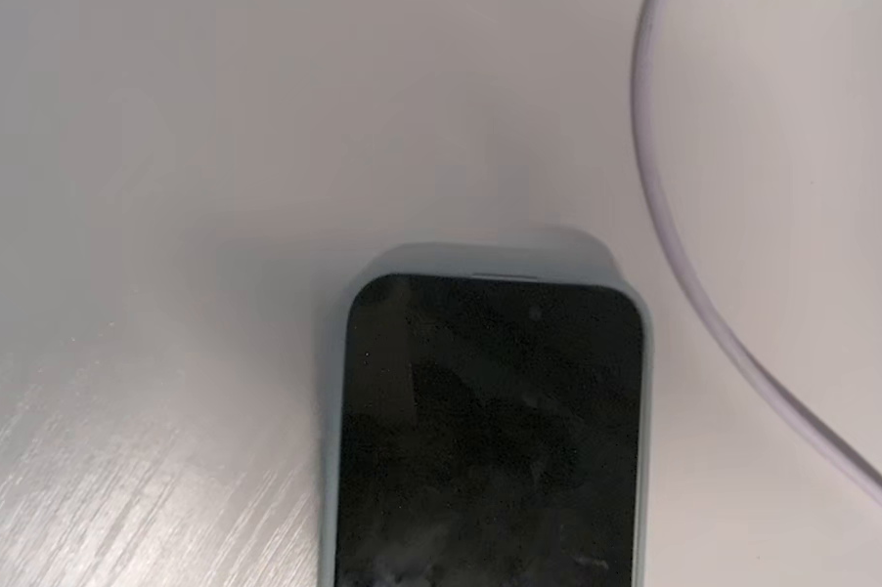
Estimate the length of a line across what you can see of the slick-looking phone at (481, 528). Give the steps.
Actual span ≈ 7.5 cm
Opposite edges: (322, 523), (644, 535)
Span in pixels = √((644 - 322)² + (535 - 523)²) = 322 px
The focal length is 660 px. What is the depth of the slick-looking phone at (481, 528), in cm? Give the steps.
Depth = focal length · actual span / span in pixels = 660 · 7.5 / 322 = 15.4 cm
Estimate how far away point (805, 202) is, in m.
0.178
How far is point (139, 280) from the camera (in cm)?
14.0
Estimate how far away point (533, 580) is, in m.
0.152
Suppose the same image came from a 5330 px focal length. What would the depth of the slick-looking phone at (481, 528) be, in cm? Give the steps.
Depth = focal length · actual span / span in pixels = 5330 · 7.5 / 322 = 124.1 cm
